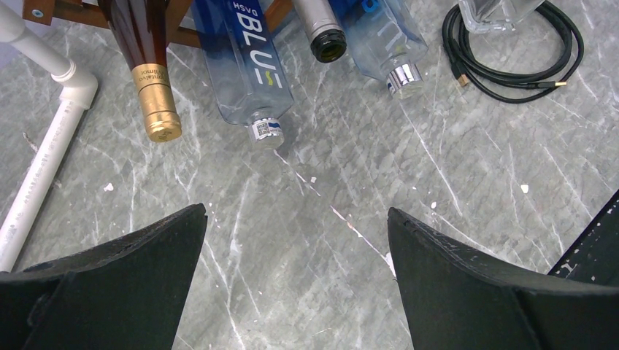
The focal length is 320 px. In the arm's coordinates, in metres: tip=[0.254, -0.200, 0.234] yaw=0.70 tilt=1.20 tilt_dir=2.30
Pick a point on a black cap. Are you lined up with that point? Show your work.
Black cap: at (328, 45)
Where the gripper would land if lowered vertically: (316, 252)
Gap right in the image ≈ 0.015 m
Gap up in the image ≈ 0.145 m
Image right, in the arm's axes = (cos(yaw), sin(yaw)) = (cos(0.70), sin(0.70)) = (0.765, 0.644)
Image up, in the arm's axes = (-sin(yaw), cos(yaw)) = (-0.644, 0.765)
Move = gap right · image right + gap up · image up = 0.015 · (0.765, 0.644) + 0.145 · (-0.644, 0.765) = (-0.082, 0.121) m
New position = tip + move = (0.254, -0.200) + (-0.082, 0.121) = (0.172, -0.079) m
Length of the move = √((-0.082)² + 0.121²) = 0.146 m
Lined up (within 0.02 m)? 0.146 ≥ 0.02, so no
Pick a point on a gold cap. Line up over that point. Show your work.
Gold cap: at (162, 120)
Where the gripper would land if lowered vertically: (316, 252)
Gap right in the image ≈ -0.122 m
Gap up in the image ≈ 0.094 m
Image right, in the arm's axes = (cos(yaw), sin(yaw)) = (cos(0.70), sin(0.70)) = (0.765, 0.644)
Image up, in the arm's axes = (-sin(yaw), cos(yaw)) = (-0.644, 0.765)
Move = gap right · image right + gap up · image up = -0.122 · (0.765, 0.644) + 0.094 · (-0.644, 0.765) = (-0.154, -0.007) m
New position = tip + move = (0.254, -0.200) + (-0.154, -0.007) = (0.100, -0.207) m
Length of the move = √((-0.154)² + (-0.007)²) = 0.154 m
Lined up already (within 0.02 m)? 0.154 ≥ 0.02, so no
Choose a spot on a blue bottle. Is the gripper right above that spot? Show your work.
Blue bottle: at (246, 72)
Where the gripper would land if lowered vertically: (316, 252)
Gap right in the image ≈ -0.064 m
Gap up in the image ≈ 0.160 m
Image right, in the arm's axes = (cos(yaw), sin(yaw)) = (cos(0.70), sin(0.70)) = (0.765, 0.644)
Image up, in the arm's axes = (-sin(yaw), cos(yaw)) = (-0.644, 0.765)
Move = gap right · image right + gap up · image up = -0.064 · (0.765, 0.644) + 0.160 · (-0.644, 0.765) = (-0.152, 0.081) m
New position = tip + move = (0.254, -0.200) + (-0.152, 0.081) = (0.102, -0.119) m
Length of the move = √((-0.152)² + 0.081²) = 0.172 m
Lined up (within 0.02 m)? 0.172 ≥ 0.02, so no
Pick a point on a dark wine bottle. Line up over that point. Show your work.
Dark wine bottle: at (134, 16)
Where the gripper would land if lowered vertically: (316, 252)
Gap right in the image ≈ -0.155 m
Gap up in the image ≈ 0.189 m
Image right, in the arm's axes = (cos(yaw), sin(yaw)) = (cos(0.70), sin(0.70)) = (0.765, 0.644)
Image up, in the arm's axes = (-sin(yaw), cos(yaw)) = (-0.644, 0.765)
Move = gap right · image right + gap up · image up = -0.155 · (0.765, 0.644) + 0.189 · (-0.644, 0.765) = (-0.240, 0.045) m
New position = tip + move = (0.254, -0.200) + (-0.240, 0.045) = (0.014, -0.155) m
Length of the move = √((-0.240)² + 0.045²) = 0.244 m
Lined up already (within 0.02 m)? 0.244 ≥ 0.02, so no
